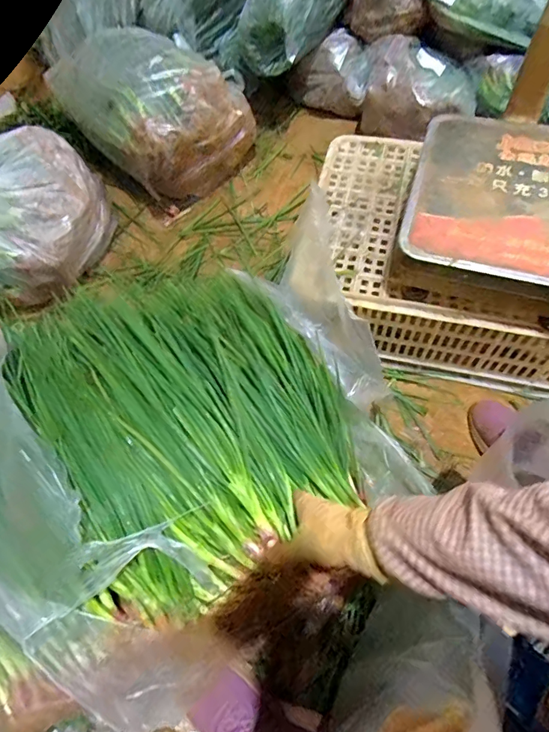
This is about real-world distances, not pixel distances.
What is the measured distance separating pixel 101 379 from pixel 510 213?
60.1 cm

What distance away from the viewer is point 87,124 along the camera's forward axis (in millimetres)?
981

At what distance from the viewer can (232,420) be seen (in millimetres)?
528

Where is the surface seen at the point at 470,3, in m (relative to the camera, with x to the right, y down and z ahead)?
(0.414, -0.766, 0.947)

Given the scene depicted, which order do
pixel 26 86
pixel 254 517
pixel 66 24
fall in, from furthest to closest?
pixel 26 86 → pixel 66 24 → pixel 254 517

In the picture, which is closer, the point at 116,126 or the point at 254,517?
the point at 254,517

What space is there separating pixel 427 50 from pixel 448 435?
2.873ft

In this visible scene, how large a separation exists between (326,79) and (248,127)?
0.252 metres

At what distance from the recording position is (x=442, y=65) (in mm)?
1011

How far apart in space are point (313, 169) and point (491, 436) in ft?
2.414

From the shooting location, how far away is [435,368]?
0.812 metres

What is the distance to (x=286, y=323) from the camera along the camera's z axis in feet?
2.194

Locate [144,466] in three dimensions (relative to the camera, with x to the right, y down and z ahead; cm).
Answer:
(-14.1, 10.8, 48.5)

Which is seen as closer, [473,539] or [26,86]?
[473,539]

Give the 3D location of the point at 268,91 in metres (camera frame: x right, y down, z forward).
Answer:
(-0.014, -0.695, 1.132)

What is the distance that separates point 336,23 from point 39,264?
0.905 metres

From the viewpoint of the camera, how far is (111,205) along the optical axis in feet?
3.384

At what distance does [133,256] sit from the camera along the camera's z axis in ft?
3.256

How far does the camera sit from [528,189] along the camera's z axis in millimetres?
661

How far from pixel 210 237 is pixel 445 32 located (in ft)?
2.286

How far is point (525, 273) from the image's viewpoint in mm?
582

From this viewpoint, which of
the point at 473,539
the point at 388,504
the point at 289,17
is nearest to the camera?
the point at 473,539

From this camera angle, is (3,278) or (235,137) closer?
(3,278)
